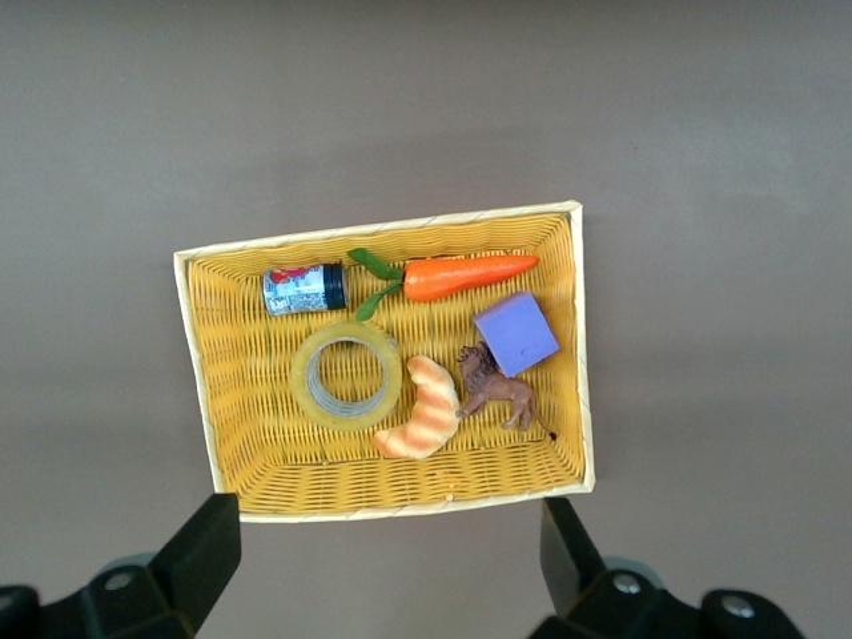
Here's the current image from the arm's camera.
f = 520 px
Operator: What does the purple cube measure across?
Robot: 60 mm.
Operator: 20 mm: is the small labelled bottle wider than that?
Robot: Yes.
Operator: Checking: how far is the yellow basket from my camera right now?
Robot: 581 mm.
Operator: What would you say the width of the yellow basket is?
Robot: 383 mm.
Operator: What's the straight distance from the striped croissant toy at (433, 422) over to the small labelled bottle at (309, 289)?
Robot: 186 mm.
